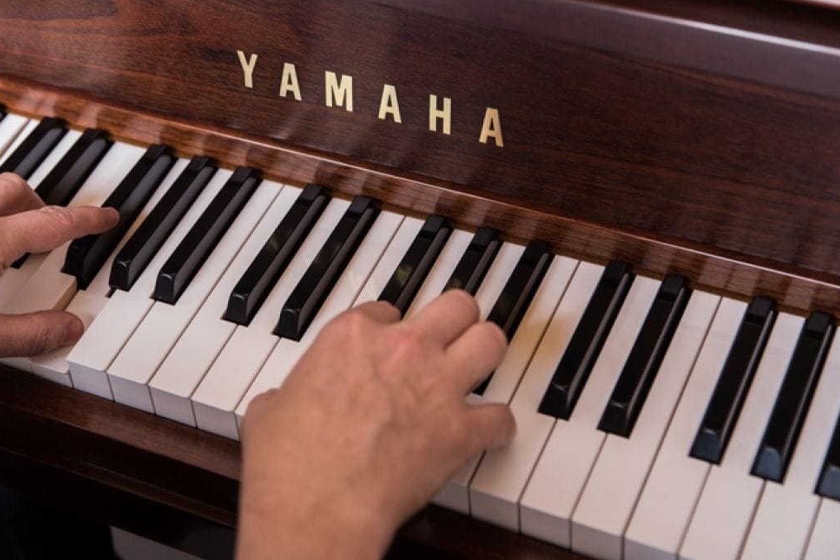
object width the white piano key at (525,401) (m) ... 0.020
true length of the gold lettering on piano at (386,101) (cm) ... 13.9
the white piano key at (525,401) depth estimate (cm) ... 93.9
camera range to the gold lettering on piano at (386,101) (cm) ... 100.5
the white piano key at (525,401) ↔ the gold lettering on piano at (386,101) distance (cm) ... 16.9
